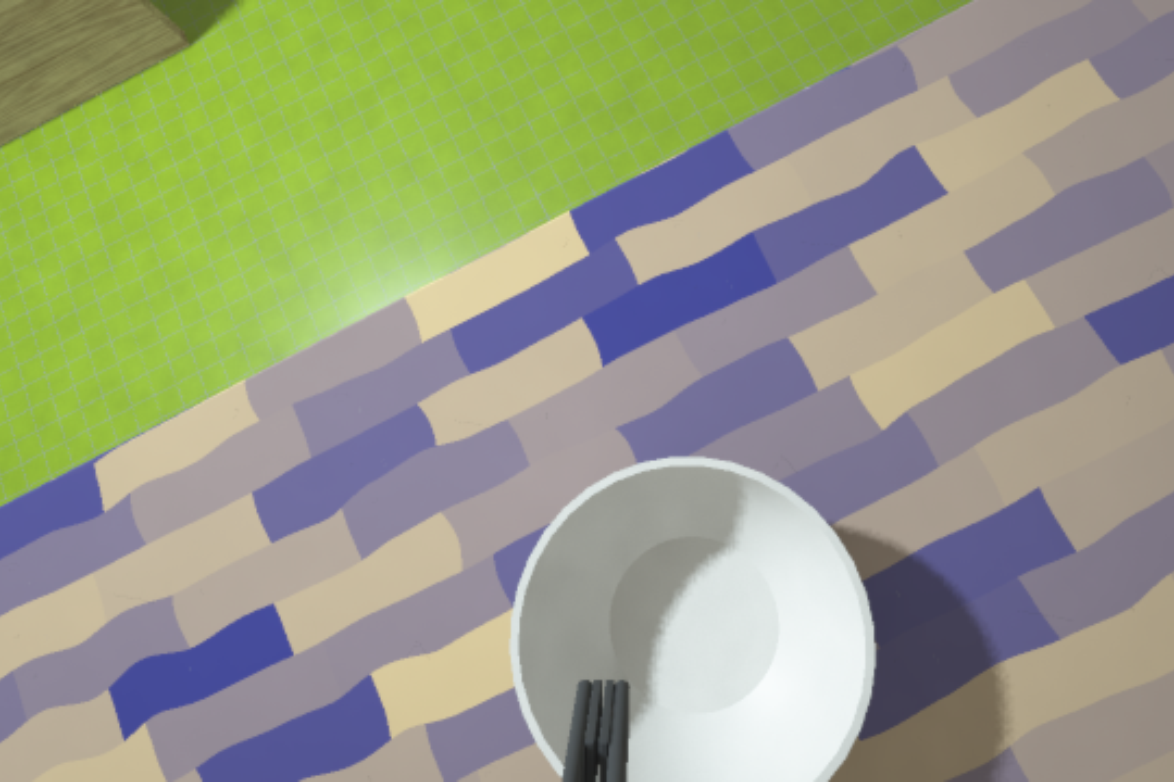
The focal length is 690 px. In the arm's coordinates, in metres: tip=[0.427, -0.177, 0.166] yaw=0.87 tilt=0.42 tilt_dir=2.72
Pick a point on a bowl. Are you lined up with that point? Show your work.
Bowl: at (698, 624)
Where the gripper would land: (649, 638)
Gap right in the image: about 0.018 m
Gap up in the image: about 0.006 m
Image right, in the arm's axes = (cos(yaw), sin(yaw)) = (cos(0.87), sin(0.87)) = (0.645, 0.764)
Image up, in the arm's axes = (-sin(yaw), cos(yaw)) = (-0.764, 0.645)
Move = gap right * image right + gap up * image up = 0.018 * (0.645, 0.764) + 0.006 * (-0.764, 0.645) = (0.007, 0.018) m
Target = tip + move = (0.427, -0.177) + (0.007, 0.018) = (0.434, -0.159) m
Length of the move = sqrt(0.007^2 + 0.018^2) = 0.019 m
Lined up (within 0.02 m)? 0.019 < 0.02, so yes
